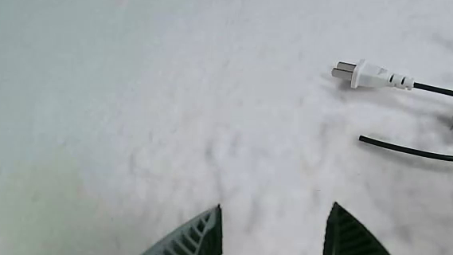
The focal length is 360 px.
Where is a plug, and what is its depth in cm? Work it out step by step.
Pixel: (367, 75)
Opposite edges: (332, 73), (402, 75)
Span in pixels = sqrt((402 - 332)^2 + (75 - 73)^2) = 70 px
Real span: about 4.5 cm
Depth = focal length * real span / span in pixels = 360 * 4.5 / 70 = 23.1 cm
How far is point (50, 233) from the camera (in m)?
0.21
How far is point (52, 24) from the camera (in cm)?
31.7
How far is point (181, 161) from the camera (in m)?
0.23
